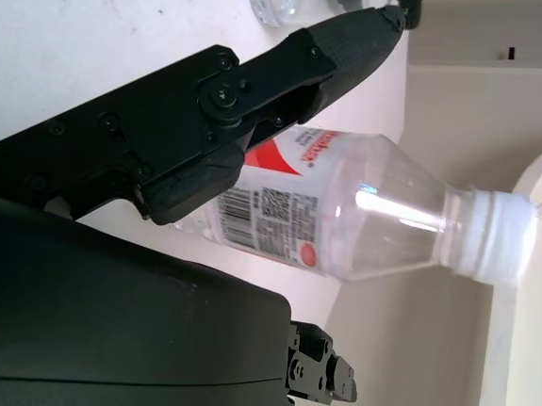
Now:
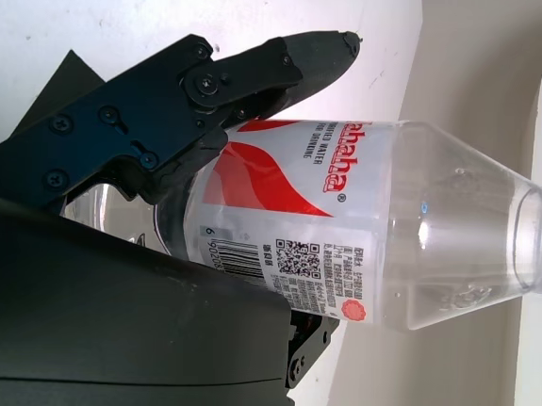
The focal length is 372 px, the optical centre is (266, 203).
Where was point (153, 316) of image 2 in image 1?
on the gripper
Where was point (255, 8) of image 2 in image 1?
hidden
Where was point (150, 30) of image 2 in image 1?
[63, 92]
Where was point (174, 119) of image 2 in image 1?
moved
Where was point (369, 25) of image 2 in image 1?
[349, 124]
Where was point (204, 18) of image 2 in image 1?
hidden
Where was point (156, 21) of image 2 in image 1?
[75, 82]
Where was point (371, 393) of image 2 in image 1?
out of view
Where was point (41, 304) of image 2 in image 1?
on the gripper
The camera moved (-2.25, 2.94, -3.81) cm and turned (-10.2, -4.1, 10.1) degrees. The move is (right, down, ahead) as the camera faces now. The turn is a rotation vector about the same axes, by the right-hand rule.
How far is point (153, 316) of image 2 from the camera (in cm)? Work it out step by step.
Same point in image 1: it moves with the camera, so can't triangulate
Depth: about 6.3 cm
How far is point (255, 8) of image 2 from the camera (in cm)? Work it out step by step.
Same point in image 1: hidden, so can't triangulate
Depth: about 26.3 cm
